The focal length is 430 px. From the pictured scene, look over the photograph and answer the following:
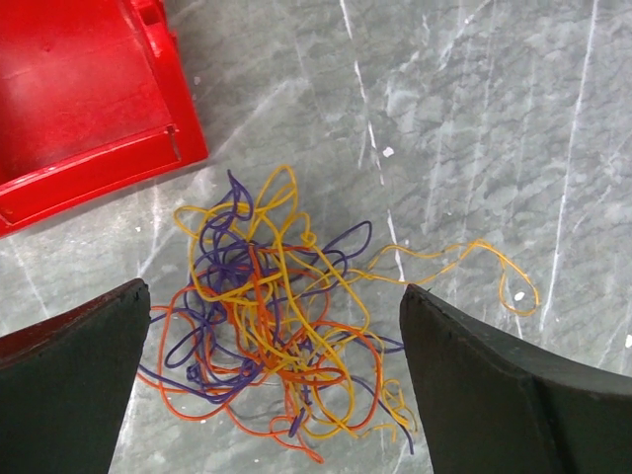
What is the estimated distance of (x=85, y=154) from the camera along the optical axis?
198 millimetres

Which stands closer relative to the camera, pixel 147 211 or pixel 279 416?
pixel 147 211

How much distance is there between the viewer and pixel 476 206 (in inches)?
11.88

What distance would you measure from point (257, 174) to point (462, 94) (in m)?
0.151

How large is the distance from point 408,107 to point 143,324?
221mm

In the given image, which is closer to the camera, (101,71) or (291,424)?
(101,71)

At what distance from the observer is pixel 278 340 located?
0.266m

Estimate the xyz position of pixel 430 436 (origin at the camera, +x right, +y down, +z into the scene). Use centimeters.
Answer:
(3.1, 5.5, 11.9)

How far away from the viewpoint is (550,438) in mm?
65

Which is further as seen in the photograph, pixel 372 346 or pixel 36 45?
pixel 372 346

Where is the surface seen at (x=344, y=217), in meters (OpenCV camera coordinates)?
(0.018, -0.012, 0.278)

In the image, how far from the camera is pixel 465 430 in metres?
0.095

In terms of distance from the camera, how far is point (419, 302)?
0.424ft

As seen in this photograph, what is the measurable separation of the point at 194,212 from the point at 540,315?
0.257 m

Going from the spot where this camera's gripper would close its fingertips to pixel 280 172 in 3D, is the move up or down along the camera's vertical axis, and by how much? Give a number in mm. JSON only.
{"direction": "up", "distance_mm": 59}

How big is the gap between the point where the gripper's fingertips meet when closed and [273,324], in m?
0.124

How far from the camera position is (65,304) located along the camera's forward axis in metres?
0.239

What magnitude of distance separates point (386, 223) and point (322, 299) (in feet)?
0.216

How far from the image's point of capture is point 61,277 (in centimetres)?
23.8

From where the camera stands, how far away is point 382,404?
289mm

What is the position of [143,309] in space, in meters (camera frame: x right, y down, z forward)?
(-0.057, 0.024, 0.138)

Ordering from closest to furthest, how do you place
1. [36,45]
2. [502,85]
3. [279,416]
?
[36,45], [279,416], [502,85]

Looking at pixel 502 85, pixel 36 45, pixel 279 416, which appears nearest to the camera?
pixel 36 45

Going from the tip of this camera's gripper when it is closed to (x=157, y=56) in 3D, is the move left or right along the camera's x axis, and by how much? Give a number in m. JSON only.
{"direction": "left", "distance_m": 0.052}

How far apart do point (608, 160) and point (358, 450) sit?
279 millimetres

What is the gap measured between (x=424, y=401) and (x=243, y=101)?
20.2cm

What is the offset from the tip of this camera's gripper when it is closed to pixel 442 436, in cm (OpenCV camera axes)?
(4.6, 3.2, -4.0)
